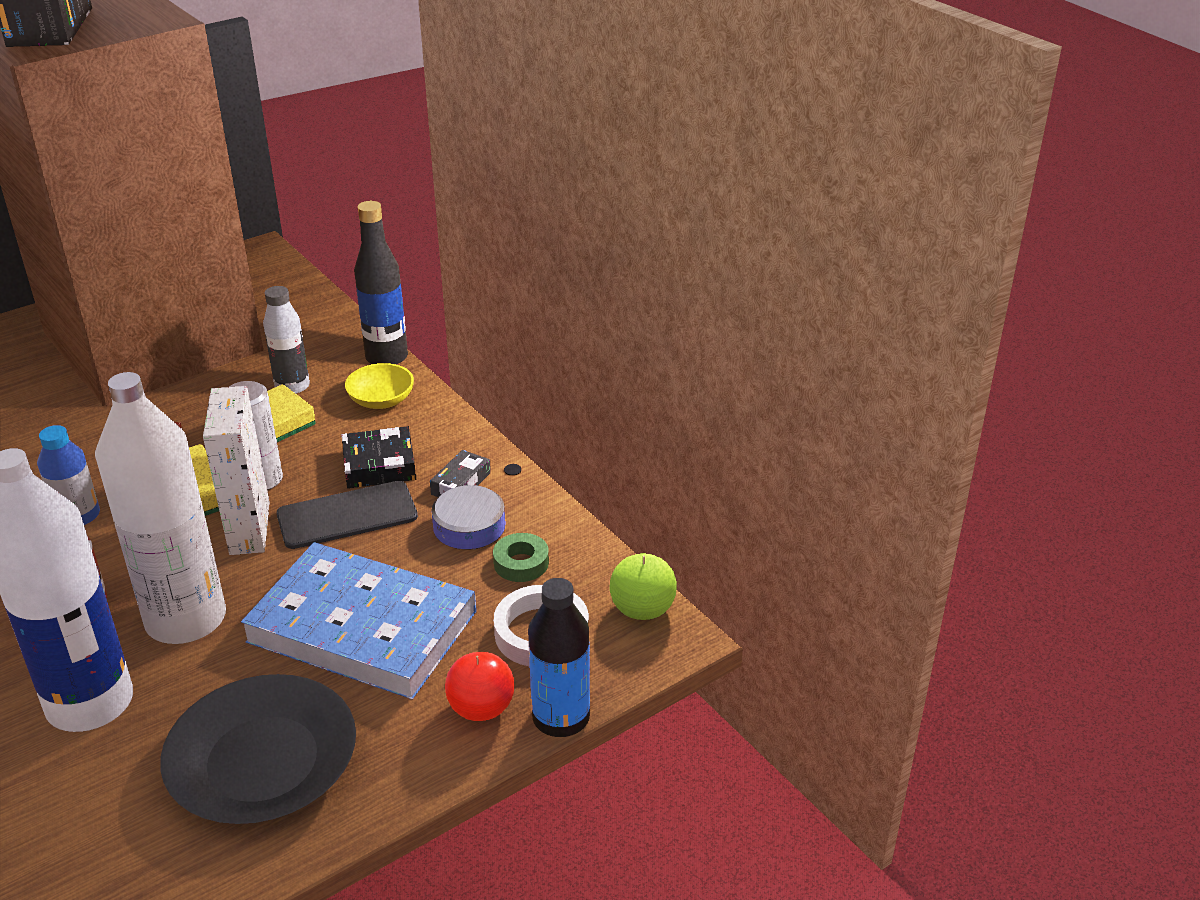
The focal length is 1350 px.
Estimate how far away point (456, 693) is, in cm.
132.8
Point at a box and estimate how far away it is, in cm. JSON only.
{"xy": [237, 469], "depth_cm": 149.1}
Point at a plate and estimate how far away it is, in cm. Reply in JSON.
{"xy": [258, 749], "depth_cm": 132.8}
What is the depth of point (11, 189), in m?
1.76
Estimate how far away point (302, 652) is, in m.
1.42
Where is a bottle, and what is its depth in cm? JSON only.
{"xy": [379, 291], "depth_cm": 180.6}
